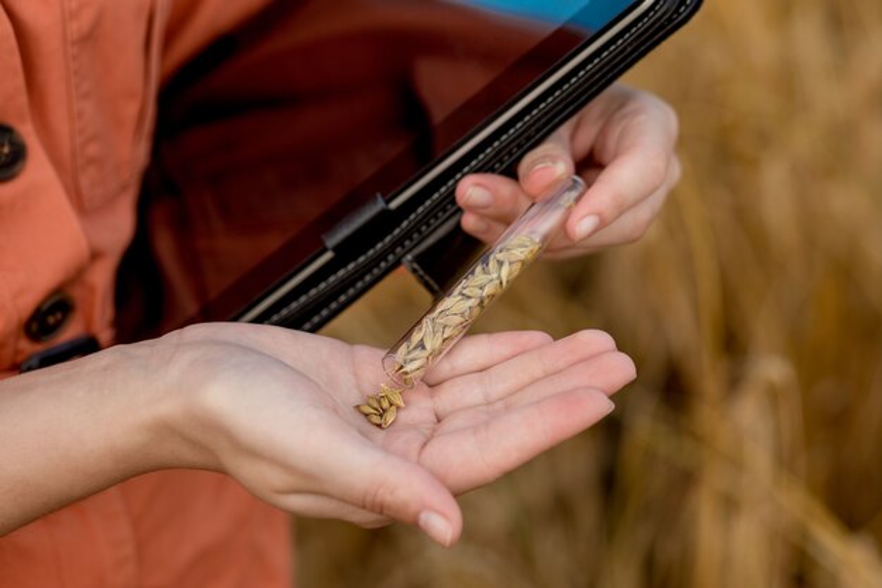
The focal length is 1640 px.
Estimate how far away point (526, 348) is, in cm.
51.7
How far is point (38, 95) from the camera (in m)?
0.504
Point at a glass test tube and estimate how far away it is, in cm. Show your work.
Location: (479, 286)
Edge pixels: (392, 380), (581, 179)
Apparent size = √((581 - 392)² + (380 - 179)²) = 276 px
Actual size ≈ 9.3 cm
Depth = focal length · actual size / apparent size = 1640 · 9.3 / 276 = 55.3 cm
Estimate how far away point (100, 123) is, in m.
0.522
